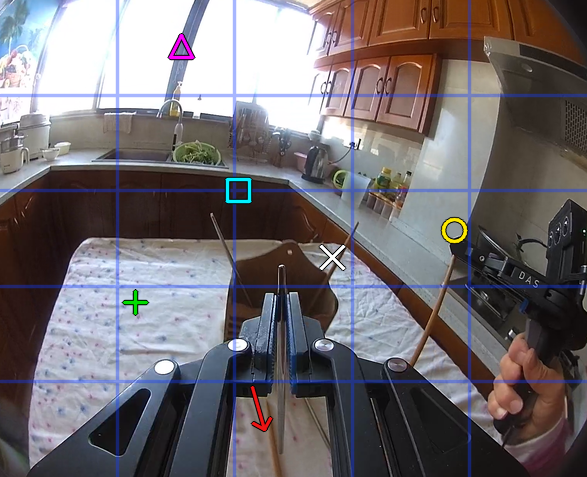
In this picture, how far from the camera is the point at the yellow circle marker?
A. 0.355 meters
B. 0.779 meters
B.
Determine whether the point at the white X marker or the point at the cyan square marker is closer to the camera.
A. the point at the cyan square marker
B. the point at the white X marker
B.
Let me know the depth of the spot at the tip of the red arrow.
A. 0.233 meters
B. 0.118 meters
A.
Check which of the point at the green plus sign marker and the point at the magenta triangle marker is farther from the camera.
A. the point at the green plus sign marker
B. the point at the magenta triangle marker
B.
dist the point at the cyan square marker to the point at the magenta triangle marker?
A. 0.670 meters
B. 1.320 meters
B.
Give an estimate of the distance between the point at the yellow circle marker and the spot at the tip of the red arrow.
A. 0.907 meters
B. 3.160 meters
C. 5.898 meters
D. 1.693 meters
A.
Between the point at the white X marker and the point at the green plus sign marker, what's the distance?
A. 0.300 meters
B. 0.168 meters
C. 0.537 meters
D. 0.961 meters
C.
